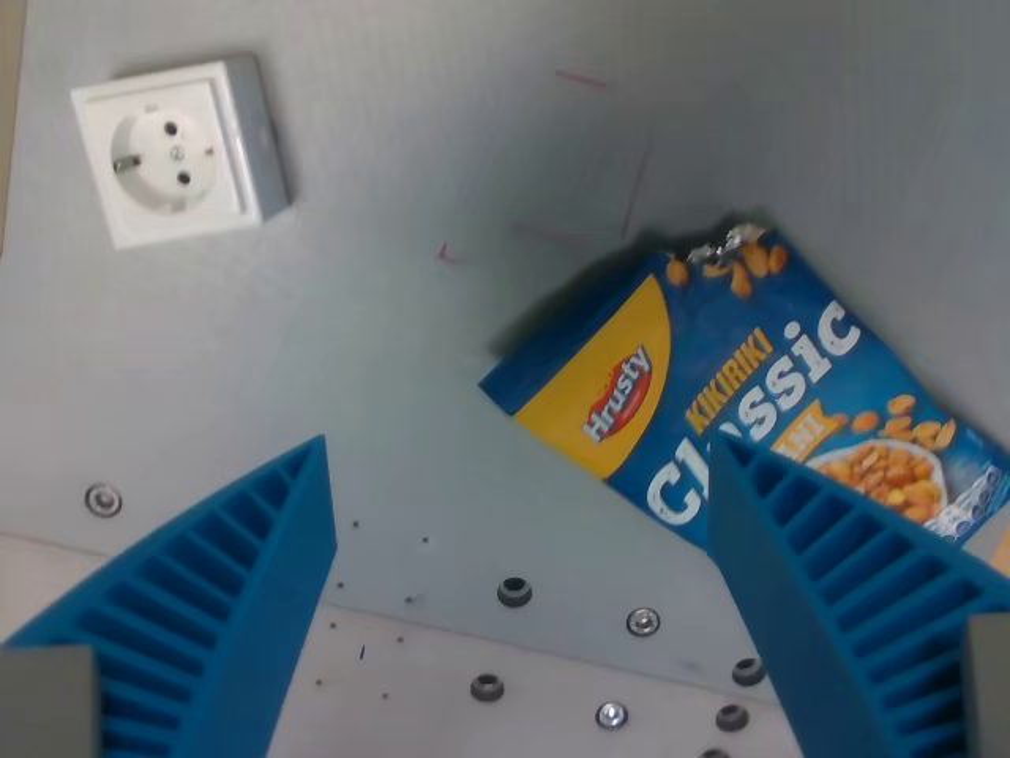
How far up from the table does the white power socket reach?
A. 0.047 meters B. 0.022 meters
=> A
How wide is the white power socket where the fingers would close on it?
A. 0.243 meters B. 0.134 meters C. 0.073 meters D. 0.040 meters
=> C
